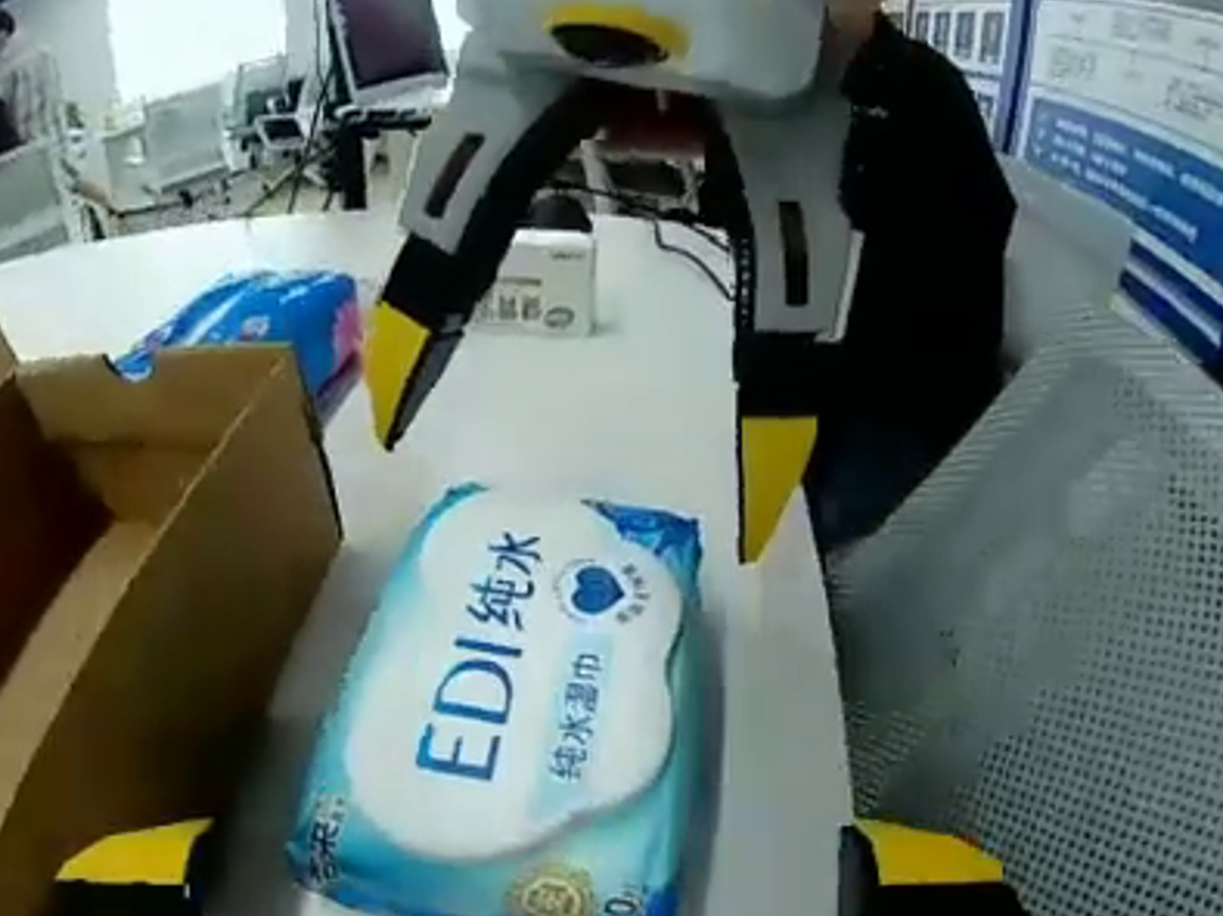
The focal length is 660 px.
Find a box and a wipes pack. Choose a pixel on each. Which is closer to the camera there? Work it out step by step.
Box: at (7, 653), depth ≈ 21.7 cm
Wipes pack: at (498, 793), depth ≈ 13.3 cm
Depths: 13.3 < 21.7
Answer: wipes pack
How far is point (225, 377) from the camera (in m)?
0.21
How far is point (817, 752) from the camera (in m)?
0.20
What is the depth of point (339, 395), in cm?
35.4
